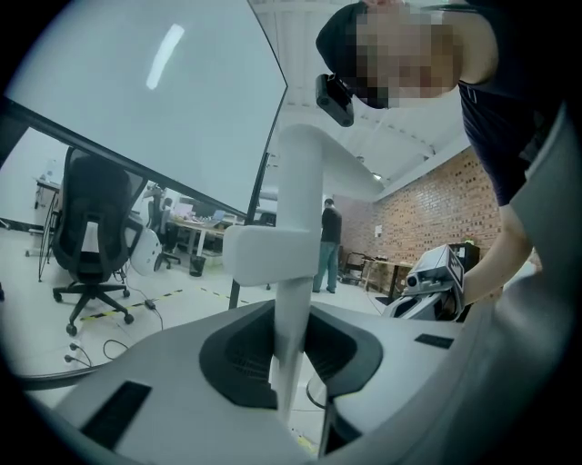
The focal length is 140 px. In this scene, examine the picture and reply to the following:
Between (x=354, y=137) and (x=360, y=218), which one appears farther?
(x=360, y=218)

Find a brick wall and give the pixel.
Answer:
(437, 213)

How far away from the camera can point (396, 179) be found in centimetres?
295.1

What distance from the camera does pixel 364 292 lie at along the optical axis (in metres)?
2.59

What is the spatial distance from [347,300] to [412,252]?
5.155ft

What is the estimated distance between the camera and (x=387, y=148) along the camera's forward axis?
218.4cm

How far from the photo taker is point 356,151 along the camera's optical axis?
257.4cm

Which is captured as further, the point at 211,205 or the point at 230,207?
the point at 230,207

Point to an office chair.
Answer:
[92, 241]

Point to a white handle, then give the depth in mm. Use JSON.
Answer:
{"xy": [297, 181], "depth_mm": 83}

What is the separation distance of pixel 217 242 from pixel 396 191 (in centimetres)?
467.6

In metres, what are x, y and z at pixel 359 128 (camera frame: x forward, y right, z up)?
(1.774, 1.182, 1.607)

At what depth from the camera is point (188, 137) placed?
257mm

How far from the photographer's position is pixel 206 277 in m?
1.86

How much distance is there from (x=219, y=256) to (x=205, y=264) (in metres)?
0.35

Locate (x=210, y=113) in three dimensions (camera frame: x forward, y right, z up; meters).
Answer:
(0.288, -0.213, 0.320)

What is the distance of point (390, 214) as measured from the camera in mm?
2967

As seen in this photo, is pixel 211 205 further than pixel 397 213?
No

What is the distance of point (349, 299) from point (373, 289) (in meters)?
1.39

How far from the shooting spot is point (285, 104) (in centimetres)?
181.8

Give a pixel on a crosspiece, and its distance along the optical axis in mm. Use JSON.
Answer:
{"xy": [265, 254], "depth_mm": 65}
